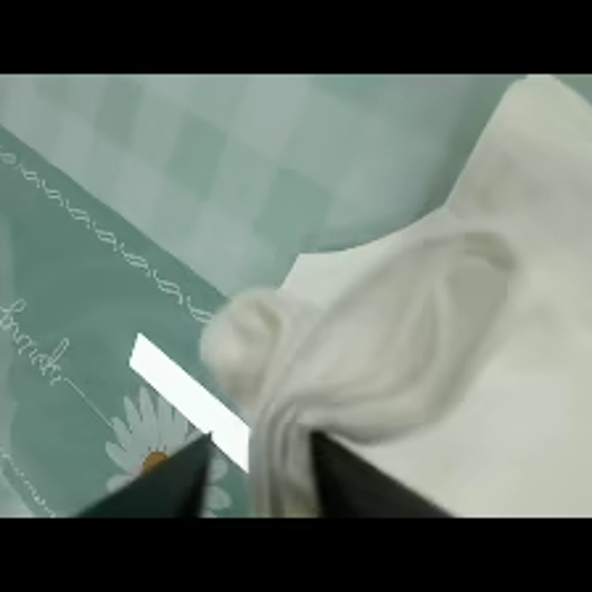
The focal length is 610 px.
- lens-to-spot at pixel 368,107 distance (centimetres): 26.4
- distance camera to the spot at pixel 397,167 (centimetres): 25.7
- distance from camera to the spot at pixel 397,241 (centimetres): 26.4
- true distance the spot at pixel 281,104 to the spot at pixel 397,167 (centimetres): 7.5
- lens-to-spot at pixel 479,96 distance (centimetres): 23.2
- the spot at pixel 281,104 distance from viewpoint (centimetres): 29.7
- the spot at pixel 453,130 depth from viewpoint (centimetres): 23.9
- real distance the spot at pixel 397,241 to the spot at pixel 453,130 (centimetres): 5.0
